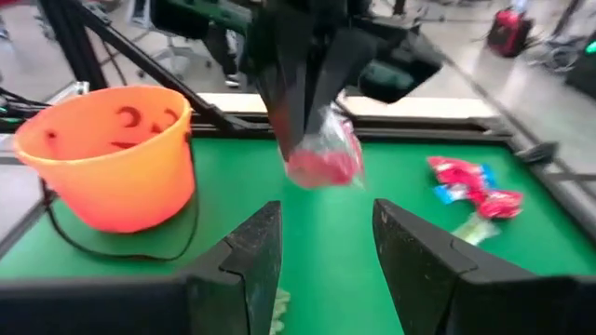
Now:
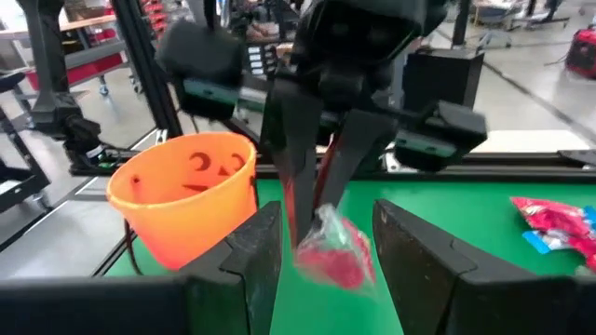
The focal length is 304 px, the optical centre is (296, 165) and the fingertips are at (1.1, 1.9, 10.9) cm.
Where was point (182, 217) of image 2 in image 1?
[109, 173]
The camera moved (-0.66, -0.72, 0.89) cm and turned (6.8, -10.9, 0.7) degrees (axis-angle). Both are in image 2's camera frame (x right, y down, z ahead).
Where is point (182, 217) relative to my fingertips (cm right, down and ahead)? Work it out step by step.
Match in image 1: (109, 173)
Lens distortion: small
Without the rotation = (109, 173) rotated by (-6.8, 10.9, -0.7) degrees = (180, 209)
Shift in y = 209 − 217 = -8 px, too small to triangulate
Depth by eye ≈ 31.8 cm
Right of the camera = (x − centre x) × depth ÷ focal length = (182 − 296) × 31.8 ÷ 304 = -11.9 cm
Down from the camera = (y − centre y) × depth ÷ focal length = (217 − 165) × 31.8 ÷ 304 = 5.4 cm
From the fingertips = (right, down, depth) − fingertips = (-11.9, 5.4, 31.8) − (1.1, 1.9, 10.9) = (-13.0, 3.5, 20.9) cm
If I closed now, would that point be between the fingertips? no
